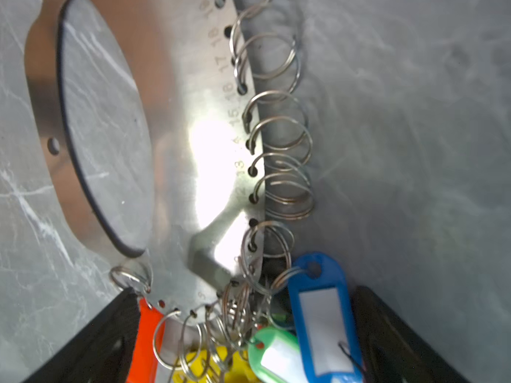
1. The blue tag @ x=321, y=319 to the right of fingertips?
Yes
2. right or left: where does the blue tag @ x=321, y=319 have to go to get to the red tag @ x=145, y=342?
Left
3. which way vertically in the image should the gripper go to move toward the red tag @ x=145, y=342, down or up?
Down
